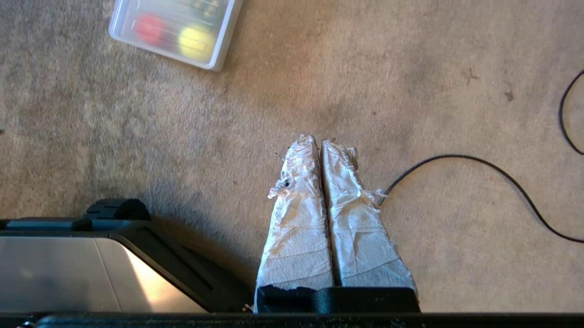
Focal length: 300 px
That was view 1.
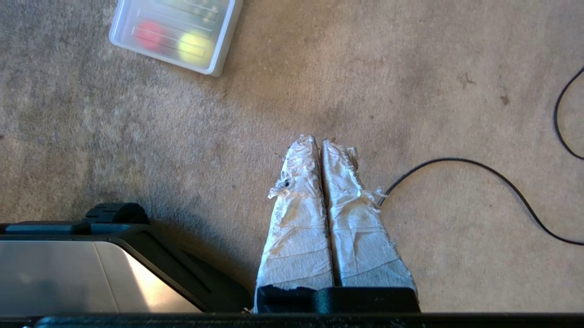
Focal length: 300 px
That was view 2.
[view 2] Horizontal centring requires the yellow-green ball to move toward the right.
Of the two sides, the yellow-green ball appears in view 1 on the left.
